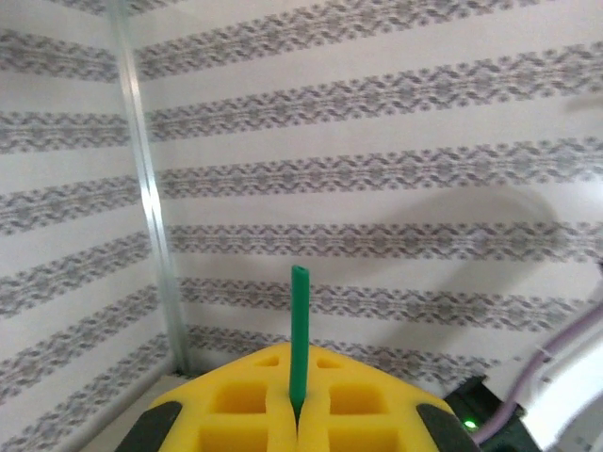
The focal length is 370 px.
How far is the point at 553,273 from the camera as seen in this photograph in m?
0.62

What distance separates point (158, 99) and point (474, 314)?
795mm

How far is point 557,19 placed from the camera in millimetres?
535

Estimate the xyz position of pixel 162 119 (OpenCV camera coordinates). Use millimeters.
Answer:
(-301, -249, 837)

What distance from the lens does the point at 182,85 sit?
0.80 m

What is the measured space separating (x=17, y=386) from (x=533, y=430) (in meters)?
0.76

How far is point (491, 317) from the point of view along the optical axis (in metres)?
0.68

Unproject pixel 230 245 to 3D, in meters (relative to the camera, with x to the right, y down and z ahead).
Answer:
(-0.149, 0.037, 0.854)

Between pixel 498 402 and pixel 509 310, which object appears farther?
pixel 509 310

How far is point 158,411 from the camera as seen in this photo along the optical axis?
62mm

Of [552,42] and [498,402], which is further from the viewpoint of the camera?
[552,42]

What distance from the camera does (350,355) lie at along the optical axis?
80.8cm

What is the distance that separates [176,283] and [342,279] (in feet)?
1.44

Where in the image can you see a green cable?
(299, 330)

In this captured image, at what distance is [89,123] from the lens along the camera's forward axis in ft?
2.49

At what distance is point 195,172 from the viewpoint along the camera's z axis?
83.9cm

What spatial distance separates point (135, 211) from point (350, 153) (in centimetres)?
51.7

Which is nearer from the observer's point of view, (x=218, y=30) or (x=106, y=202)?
(x=218, y=30)
